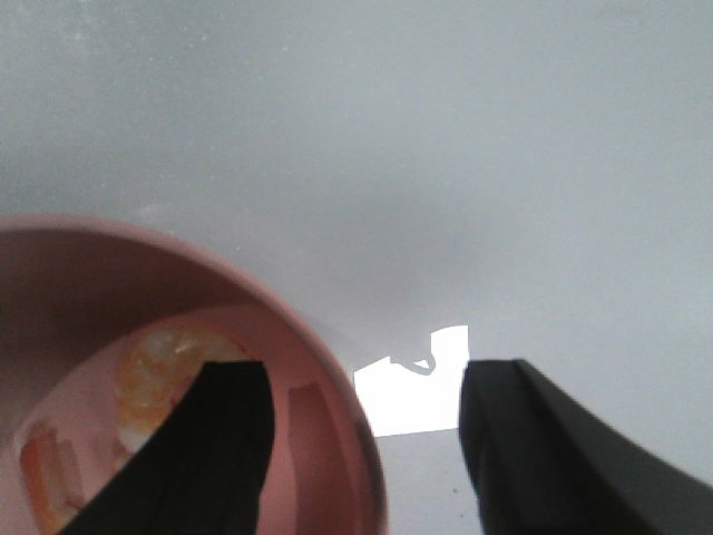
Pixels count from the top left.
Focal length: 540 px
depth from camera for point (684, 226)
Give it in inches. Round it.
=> 7 inches.
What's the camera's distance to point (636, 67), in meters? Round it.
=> 0.17 meters.
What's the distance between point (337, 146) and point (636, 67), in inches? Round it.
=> 4 inches.
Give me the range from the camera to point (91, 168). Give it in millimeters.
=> 157 millimeters.
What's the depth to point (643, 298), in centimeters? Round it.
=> 18 centimeters.
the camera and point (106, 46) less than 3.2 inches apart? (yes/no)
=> No.
